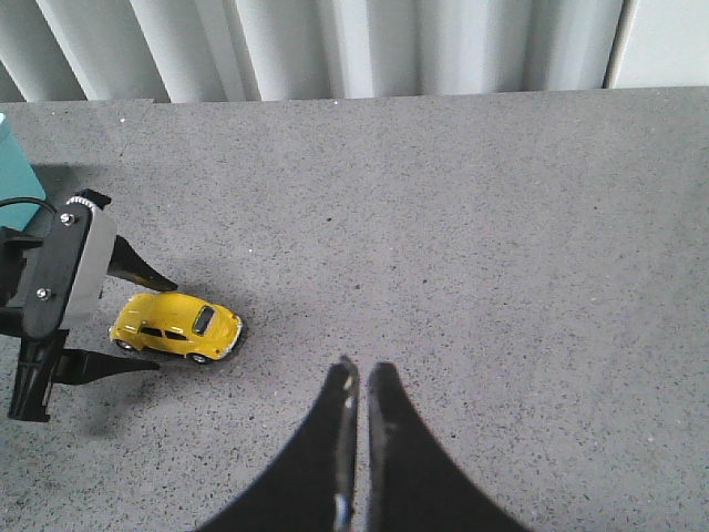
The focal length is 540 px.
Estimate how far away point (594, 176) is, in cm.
53.7
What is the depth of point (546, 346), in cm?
42.2
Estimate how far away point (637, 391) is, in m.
0.390
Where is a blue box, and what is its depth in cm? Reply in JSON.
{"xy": [18, 180], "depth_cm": 54.9}
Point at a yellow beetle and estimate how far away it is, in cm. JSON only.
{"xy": [168, 321], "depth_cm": 42.9}
